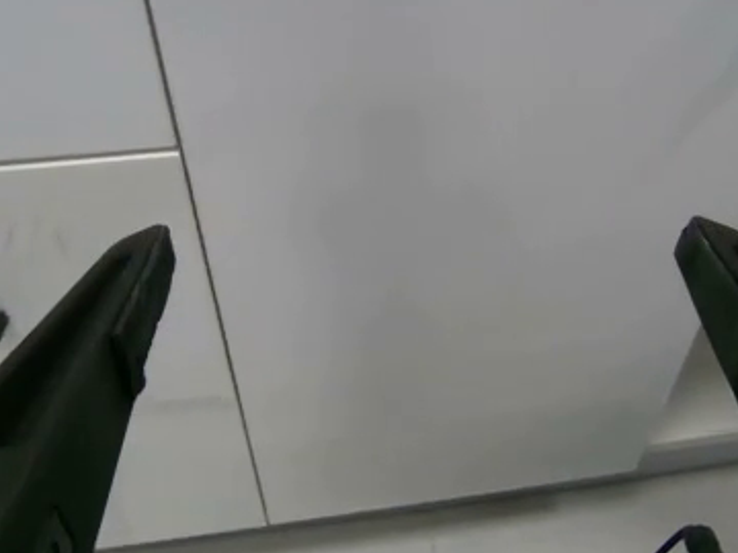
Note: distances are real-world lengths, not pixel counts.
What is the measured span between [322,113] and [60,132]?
0.145m

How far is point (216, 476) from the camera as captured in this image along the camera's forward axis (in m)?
0.600

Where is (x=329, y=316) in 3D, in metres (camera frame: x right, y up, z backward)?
(-0.029, -0.029, -0.491)

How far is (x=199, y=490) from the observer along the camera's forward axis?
2.005ft

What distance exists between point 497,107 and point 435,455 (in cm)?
34.9

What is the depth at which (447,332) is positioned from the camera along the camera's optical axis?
1.699ft

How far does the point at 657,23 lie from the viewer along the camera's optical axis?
380 mm

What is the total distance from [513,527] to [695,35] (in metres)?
0.575

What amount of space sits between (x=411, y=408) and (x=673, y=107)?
30.9cm

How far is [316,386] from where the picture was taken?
1.767 feet

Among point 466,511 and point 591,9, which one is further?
point 466,511

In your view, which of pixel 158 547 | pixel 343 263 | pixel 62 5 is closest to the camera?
pixel 62 5

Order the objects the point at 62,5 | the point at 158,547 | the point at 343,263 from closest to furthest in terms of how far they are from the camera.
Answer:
the point at 62,5, the point at 343,263, the point at 158,547

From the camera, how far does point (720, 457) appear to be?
768 mm

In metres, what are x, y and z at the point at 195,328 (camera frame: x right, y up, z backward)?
(-0.123, -0.038, -0.482)

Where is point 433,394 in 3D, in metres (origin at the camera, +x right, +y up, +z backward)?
(0.054, -0.099, -0.564)

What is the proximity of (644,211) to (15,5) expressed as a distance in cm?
39.9

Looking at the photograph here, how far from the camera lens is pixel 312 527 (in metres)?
0.770

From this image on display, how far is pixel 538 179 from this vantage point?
43.8 cm

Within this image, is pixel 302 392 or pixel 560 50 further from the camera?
pixel 302 392

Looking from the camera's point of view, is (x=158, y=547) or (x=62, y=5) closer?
(x=62, y=5)

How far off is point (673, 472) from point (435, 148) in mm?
609

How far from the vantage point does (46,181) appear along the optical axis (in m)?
0.393
